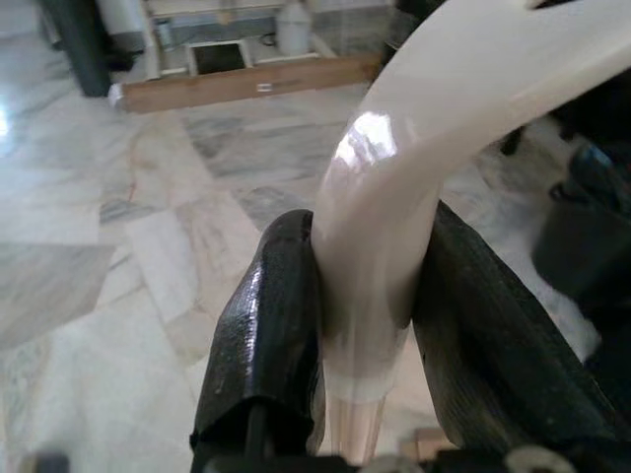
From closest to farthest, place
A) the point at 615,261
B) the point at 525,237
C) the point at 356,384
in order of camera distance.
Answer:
the point at 356,384 < the point at 615,261 < the point at 525,237

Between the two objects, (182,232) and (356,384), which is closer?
(356,384)

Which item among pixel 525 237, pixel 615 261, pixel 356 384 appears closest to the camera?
pixel 356 384

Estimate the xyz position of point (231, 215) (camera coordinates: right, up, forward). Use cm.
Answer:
(-22.9, 3.6, 103.9)

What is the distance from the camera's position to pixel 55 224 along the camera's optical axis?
1.01 metres

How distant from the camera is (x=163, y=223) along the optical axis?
1.02m

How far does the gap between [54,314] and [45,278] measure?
0.356ft

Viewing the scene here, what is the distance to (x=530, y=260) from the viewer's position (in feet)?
3.15

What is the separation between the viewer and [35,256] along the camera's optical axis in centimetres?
93.5

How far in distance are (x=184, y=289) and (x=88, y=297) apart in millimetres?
209

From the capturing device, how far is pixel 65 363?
77.1 cm

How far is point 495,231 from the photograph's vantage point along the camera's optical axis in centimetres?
102.2

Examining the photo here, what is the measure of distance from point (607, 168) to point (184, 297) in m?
0.94

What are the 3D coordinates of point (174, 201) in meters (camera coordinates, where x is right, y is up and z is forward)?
(-0.392, 0.074, 1.071)

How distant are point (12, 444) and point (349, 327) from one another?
0.85 meters

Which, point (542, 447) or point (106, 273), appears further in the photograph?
point (106, 273)

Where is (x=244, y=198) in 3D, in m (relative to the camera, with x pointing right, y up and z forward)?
(-0.204, 0.083, 1.085)

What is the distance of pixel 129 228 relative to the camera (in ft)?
3.28

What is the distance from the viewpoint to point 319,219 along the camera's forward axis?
0.229 ft

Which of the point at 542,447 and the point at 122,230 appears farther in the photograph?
the point at 122,230

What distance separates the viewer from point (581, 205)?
82.3cm

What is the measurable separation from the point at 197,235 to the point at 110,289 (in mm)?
229

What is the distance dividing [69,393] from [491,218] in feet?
3.38
